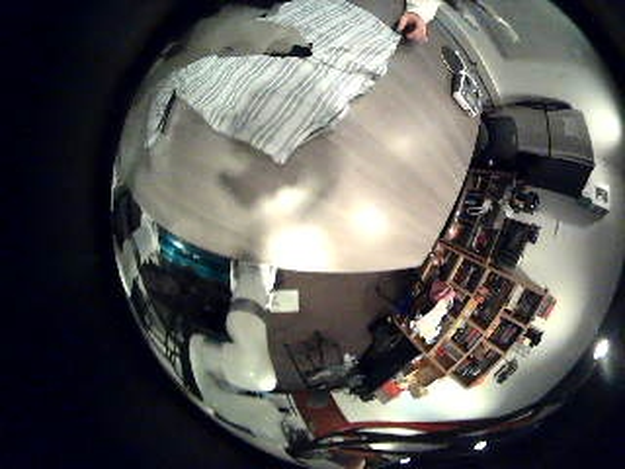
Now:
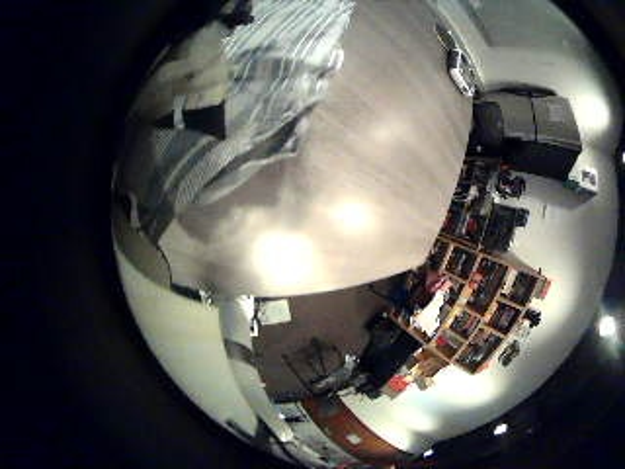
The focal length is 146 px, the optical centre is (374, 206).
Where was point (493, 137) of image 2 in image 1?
[507, 151]
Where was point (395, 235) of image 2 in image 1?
[393, 235]
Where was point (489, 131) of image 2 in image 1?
[503, 145]
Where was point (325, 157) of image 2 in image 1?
[341, 173]
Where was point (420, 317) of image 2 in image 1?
[421, 323]
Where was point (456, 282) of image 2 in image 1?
[462, 294]
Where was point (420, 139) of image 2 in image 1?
[419, 158]
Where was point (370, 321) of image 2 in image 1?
[373, 324]
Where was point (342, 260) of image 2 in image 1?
[348, 248]
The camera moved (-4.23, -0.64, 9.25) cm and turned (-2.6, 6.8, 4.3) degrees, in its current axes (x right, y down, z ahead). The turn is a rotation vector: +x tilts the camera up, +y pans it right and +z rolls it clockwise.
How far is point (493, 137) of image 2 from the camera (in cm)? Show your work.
In image 1: (507, 151)
Lens distortion: too large to triangulate
Depth ~ 101.9 cm
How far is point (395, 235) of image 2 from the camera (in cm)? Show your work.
In image 1: (393, 235)
Lens distortion: small
Without the rotation = (393, 235) rotated by (2.6, -6.8, -4.3) degrees = (377, 227)
Parallax in x = 377 - 395 = -18 px
Pixels from centre = 377 - 374 = 3 px
Depth = (focal length * move right - pixels from centre * move ahead) / parallax = (146 * (-4.23) - 3 * 9.25) / (-18) = (-617.58 - 27.75) / (-18) = -645.33 / (-18) = 35.9 cm
